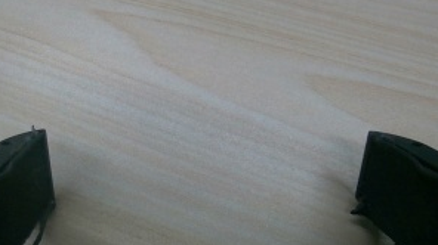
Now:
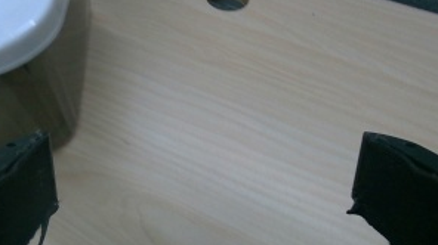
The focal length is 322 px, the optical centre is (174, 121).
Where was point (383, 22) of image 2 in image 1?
out of view
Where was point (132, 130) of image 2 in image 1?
out of view
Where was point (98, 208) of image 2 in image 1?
out of view
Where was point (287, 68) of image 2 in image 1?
out of view
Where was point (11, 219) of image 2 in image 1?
on the gripper
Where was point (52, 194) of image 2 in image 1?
on the gripper
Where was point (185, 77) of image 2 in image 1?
out of view
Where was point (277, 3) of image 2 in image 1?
out of view
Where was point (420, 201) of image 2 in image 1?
on the gripper
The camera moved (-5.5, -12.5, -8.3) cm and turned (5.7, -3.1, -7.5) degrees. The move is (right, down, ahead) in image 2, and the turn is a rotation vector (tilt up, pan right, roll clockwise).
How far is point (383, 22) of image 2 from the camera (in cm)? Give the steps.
In image 1: out of view, so can't triangulate
Estimated depth ≈ 34.9 cm
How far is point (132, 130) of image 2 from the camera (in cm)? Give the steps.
In image 1: out of view, so can't triangulate
Estimated depth ≈ 27.2 cm
